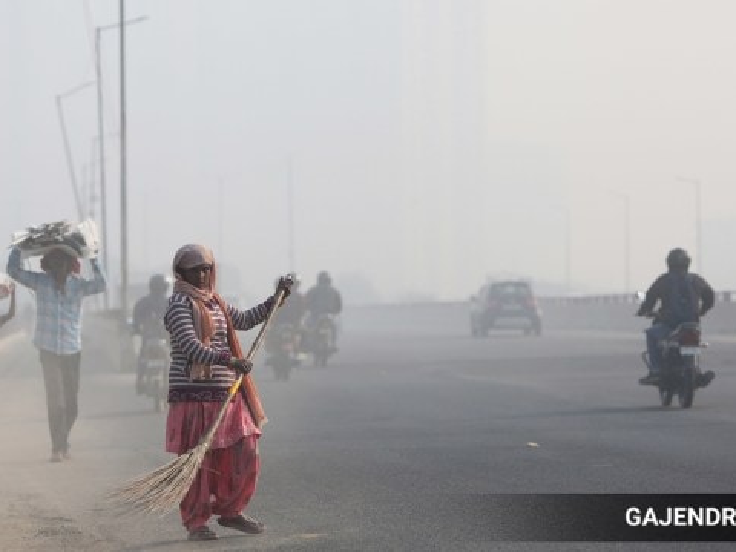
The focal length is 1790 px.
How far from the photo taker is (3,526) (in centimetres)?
1090

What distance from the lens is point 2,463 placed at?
15429 millimetres

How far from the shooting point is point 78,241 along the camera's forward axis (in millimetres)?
15328

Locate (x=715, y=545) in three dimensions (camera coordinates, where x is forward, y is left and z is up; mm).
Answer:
(8871, -1725, -1337)

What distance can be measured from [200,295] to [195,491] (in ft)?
3.54

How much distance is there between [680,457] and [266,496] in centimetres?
351

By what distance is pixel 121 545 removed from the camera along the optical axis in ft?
32.3

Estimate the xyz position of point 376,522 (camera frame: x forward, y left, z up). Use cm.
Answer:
(1030, -5, -142)

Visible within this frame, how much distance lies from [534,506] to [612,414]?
834 centimetres

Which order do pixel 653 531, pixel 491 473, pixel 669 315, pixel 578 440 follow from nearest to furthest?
pixel 653 531 → pixel 491 473 → pixel 578 440 → pixel 669 315

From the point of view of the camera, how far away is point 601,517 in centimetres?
1007

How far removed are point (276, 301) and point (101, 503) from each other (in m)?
2.59

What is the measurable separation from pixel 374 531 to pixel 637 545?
1.59m

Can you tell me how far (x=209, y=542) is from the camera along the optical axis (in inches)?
387

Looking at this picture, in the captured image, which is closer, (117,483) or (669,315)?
(117,483)

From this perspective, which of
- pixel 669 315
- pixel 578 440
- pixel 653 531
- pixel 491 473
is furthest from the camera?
pixel 669 315

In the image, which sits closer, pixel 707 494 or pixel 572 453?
pixel 707 494

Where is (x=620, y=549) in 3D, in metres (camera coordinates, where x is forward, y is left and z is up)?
(8.88, -1.25, -1.36)

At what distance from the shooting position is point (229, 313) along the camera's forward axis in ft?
33.6

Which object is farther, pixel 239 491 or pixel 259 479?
pixel 259 479

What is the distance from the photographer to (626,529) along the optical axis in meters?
9.60

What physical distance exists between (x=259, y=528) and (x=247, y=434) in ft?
1.78

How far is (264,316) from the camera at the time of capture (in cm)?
1027
